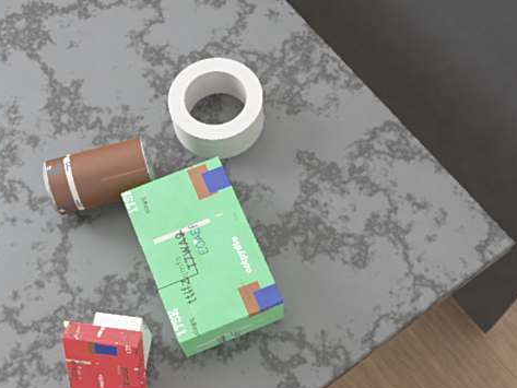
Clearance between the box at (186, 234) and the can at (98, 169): 0.6 cm
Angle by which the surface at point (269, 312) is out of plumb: 1°
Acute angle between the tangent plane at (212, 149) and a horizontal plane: 90°
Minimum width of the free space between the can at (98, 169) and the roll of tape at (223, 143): 4.1 cm
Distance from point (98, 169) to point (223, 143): 15.0 cm
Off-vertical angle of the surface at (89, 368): 31°
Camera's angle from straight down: 26°
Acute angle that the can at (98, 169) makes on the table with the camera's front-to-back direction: 79°
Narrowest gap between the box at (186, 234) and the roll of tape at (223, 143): 3.0 cm
